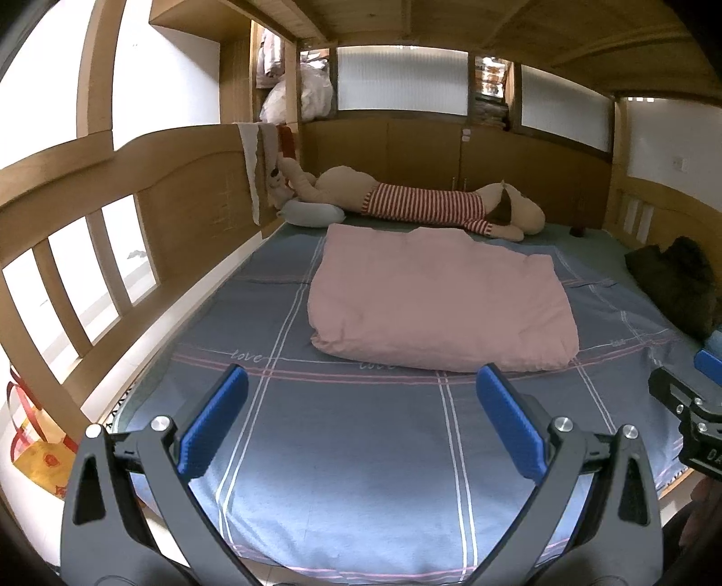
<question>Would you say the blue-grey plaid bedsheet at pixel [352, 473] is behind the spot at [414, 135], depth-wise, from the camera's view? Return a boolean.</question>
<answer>False</answer>
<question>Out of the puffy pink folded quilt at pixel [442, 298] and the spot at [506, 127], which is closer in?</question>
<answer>The puffy pink folded quilt at pixel [442, 298]</answer>
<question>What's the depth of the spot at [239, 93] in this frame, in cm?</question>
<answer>205.8 centimeters</answer>
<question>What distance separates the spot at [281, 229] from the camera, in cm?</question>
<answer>112.6 centimeters</answer>
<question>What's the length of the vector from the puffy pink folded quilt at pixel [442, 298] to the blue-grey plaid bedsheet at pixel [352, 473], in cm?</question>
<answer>31.9 centimeters</answer>
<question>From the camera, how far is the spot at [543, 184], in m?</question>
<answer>1.225 meters</answer>
